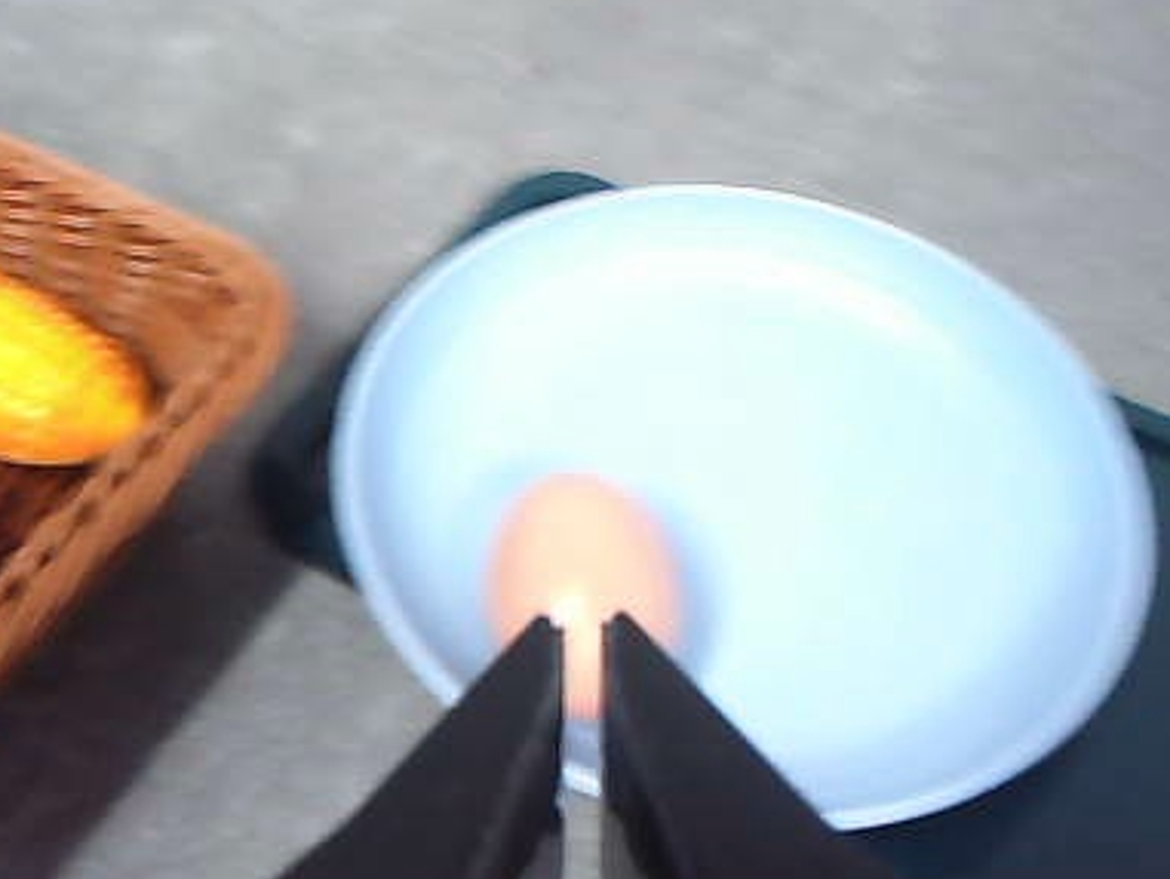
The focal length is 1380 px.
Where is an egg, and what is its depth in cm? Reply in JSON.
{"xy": [581, 557], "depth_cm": 30.6}
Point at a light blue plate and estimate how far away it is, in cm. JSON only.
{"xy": [889, 471], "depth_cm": 37.1}
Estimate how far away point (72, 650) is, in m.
0.339
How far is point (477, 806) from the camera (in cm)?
8.7
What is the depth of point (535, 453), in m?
0.372
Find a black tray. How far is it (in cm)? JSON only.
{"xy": [1134, 865], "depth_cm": 30.8}
